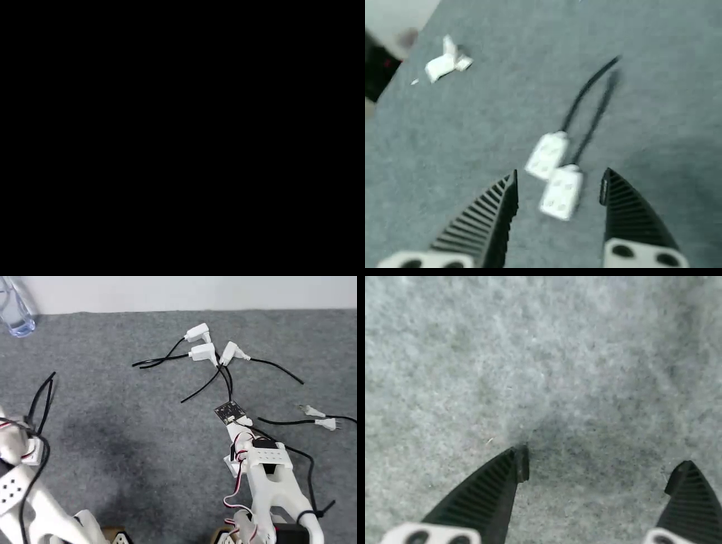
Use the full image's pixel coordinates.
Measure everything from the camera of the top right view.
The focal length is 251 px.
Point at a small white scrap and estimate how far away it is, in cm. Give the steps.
Pixel: (445, 62)
Edges: (428, 78), (458, 50)
Span in pixels = √((458 − 428)² + (78 − 50)²) = 41 px
Physical span ≈ 6.1 cm
Distance from the camera = focal length × physical span / span in pixels = 251 × 6.1 / 41 = 37.3 cm
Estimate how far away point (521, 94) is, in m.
0.327
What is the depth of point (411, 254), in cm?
7.4
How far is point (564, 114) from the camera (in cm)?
30.2
